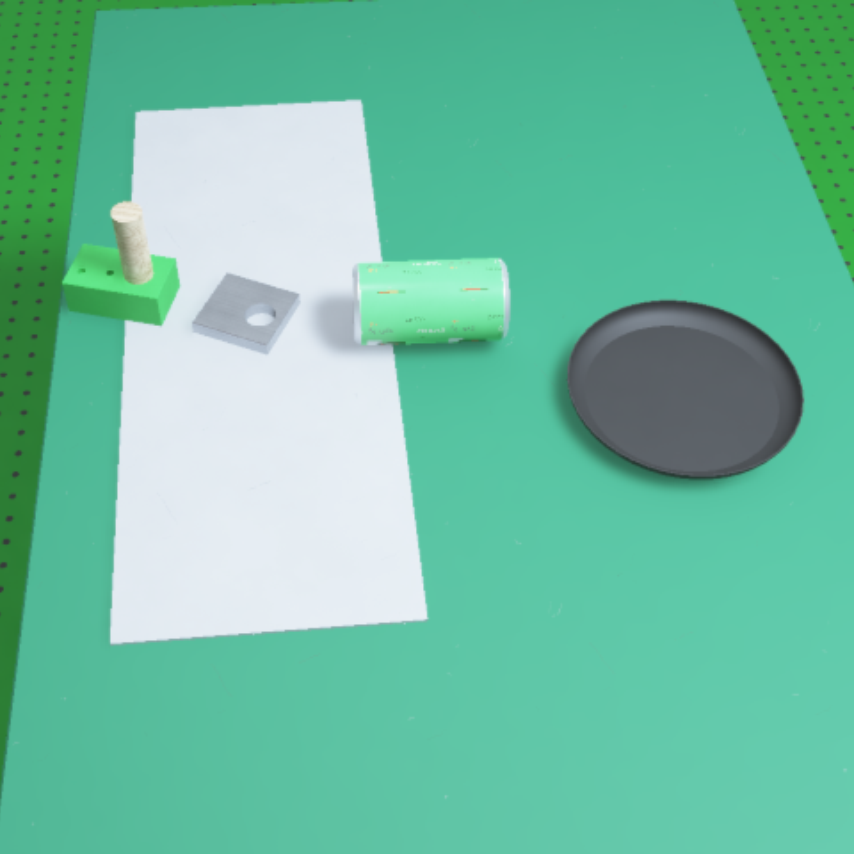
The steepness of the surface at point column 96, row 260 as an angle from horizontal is 0°.
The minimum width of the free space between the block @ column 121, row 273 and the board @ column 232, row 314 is 3 cm.
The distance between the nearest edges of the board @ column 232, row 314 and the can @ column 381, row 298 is 5 cm.
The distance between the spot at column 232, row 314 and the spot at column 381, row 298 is 13 cm.
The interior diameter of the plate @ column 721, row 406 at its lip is 18 cm.
